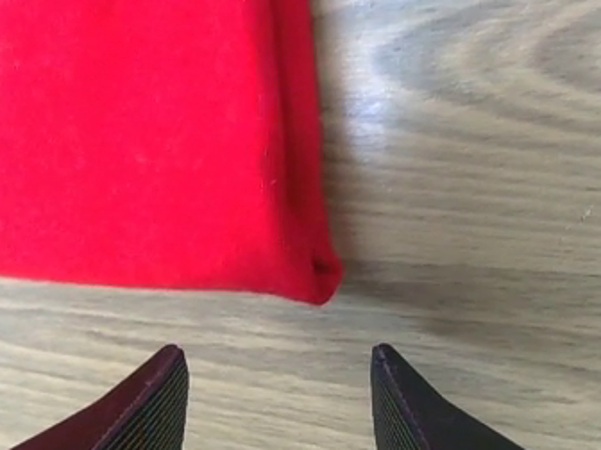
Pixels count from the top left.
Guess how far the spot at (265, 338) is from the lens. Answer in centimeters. 18.0 centimeters
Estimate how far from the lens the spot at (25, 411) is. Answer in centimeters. 24.2 centimeters
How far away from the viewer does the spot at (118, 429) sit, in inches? 3.9 inches
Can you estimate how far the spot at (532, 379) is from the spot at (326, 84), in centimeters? 7.8 centimeters
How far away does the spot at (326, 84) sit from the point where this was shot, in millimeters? 145 millimeters
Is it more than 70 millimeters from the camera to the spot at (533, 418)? yes
